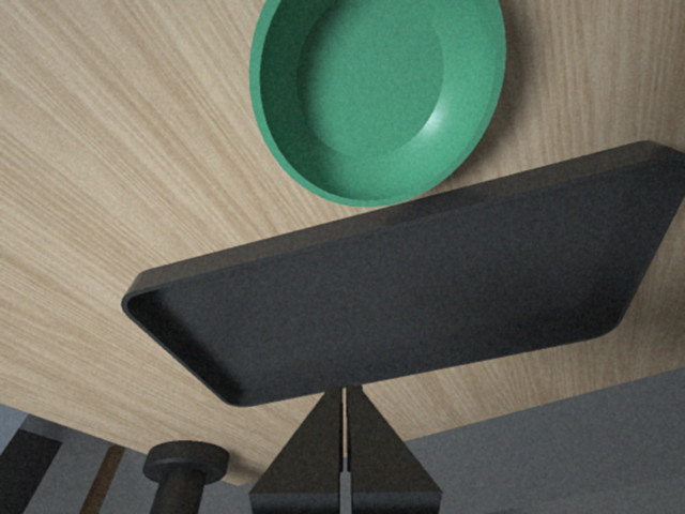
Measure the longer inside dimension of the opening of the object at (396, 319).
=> 12 inches.
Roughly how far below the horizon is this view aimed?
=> 50°.
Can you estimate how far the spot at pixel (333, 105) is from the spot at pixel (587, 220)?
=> 6 inches.
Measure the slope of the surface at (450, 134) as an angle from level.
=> 58°.
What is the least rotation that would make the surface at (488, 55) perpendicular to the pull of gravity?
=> 80°.
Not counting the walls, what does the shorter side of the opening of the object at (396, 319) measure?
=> 6 inches.
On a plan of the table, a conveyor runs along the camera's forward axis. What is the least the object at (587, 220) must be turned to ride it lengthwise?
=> 80°.
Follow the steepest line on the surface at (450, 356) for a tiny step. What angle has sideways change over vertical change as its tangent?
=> 0°.
